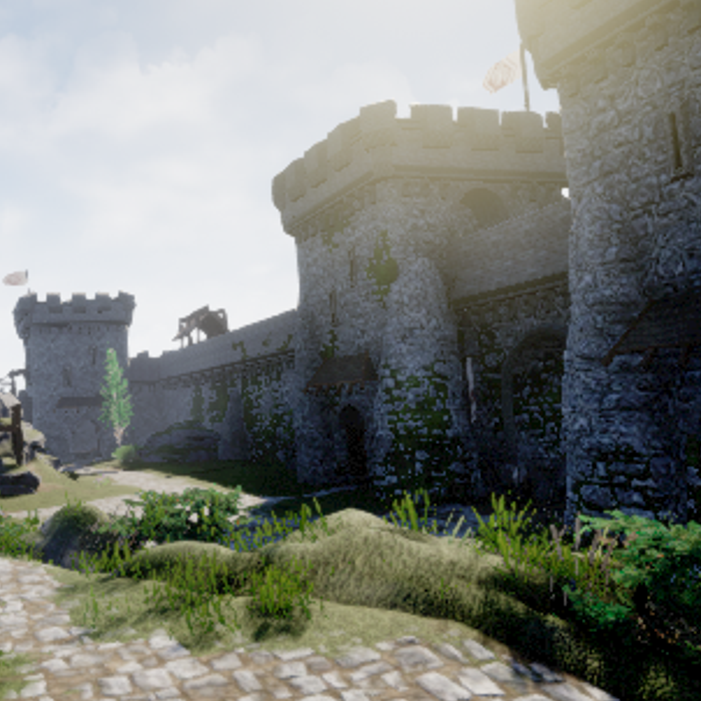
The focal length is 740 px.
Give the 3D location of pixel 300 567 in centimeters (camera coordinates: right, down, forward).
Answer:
(-63, 254, 871)

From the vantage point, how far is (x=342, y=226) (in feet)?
120

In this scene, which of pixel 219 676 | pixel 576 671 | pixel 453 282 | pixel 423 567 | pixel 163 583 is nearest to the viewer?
pixel 219 676

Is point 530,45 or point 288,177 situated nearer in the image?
point 530,45

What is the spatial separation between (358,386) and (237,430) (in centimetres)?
2496

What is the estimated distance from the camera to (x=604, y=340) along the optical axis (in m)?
22.4

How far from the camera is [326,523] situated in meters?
10.7

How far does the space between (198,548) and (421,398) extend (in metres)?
22.4

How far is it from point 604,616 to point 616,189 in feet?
57.7

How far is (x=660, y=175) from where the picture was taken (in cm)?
2126

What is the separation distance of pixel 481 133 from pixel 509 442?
13.8 metres

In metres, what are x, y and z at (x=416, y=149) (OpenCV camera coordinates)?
(2.68, -8.85, 33.40)

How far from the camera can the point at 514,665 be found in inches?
265

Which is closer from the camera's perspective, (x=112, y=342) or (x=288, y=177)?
(x=288, y=177)

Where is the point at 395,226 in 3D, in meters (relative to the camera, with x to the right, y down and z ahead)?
(1.76, -5.45, 33.12)

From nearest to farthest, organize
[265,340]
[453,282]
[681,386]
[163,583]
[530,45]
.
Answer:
[163,583], [681,386], [530,45], [453,282], [265,340]

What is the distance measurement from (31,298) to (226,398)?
2551 centimetres

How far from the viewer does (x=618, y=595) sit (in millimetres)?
7697

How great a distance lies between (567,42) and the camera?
75.9 ft

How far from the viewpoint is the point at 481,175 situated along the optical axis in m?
35.1

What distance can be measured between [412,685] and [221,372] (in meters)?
57.8

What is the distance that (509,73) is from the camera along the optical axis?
39248 millimetres
